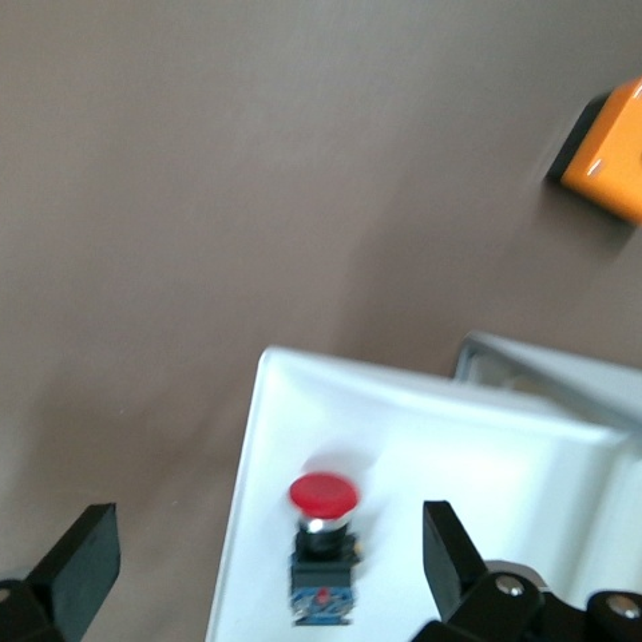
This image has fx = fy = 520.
[request] With respect to the gripper, is the button at (323, 549) located on the left or on the right? (Use missing if it's out of view.)
[reply] right
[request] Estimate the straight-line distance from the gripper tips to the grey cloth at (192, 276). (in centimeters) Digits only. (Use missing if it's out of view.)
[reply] missing
